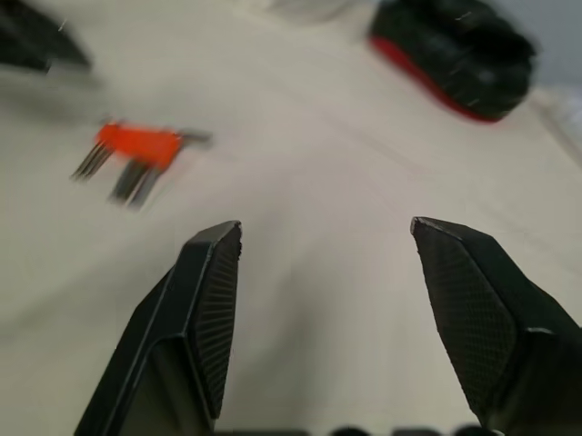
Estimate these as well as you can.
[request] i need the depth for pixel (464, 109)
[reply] 427 mm
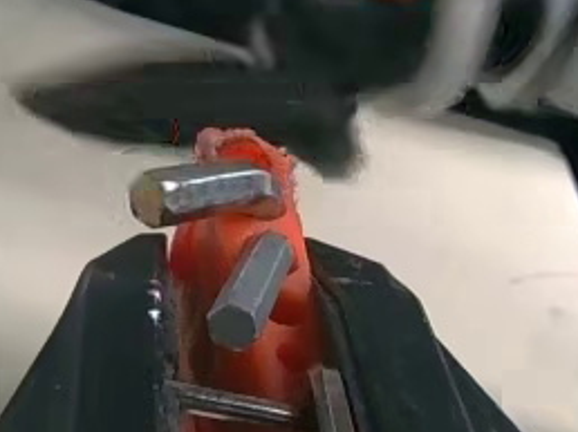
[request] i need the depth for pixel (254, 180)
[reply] 91 mm
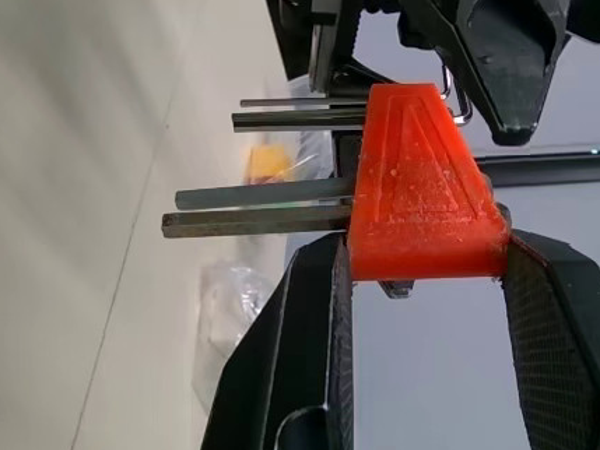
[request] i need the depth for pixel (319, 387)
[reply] 61 mm
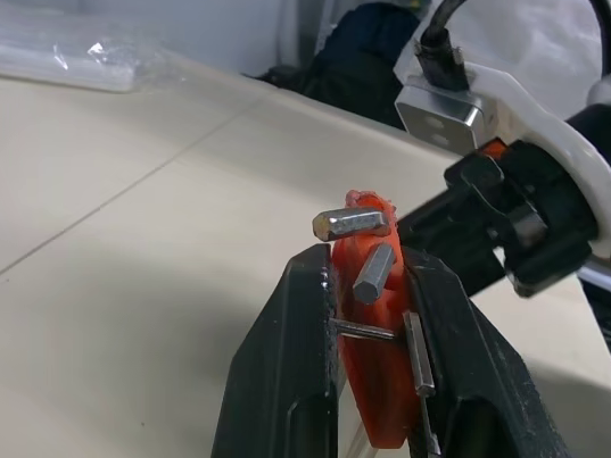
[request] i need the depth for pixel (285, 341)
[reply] 64 mm
